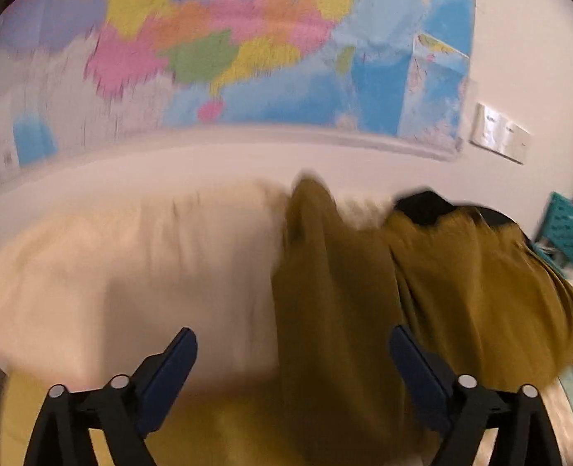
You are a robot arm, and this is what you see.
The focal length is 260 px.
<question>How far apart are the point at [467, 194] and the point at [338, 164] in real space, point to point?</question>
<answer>Roughly 28.2cm.</answer>
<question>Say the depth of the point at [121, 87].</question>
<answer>The point at [121, 87] sits about 21.8cm away.</answer>
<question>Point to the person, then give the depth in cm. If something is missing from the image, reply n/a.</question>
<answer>n/a</answer>
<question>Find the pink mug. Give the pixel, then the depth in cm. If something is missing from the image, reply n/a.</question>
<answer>n/a</answer>
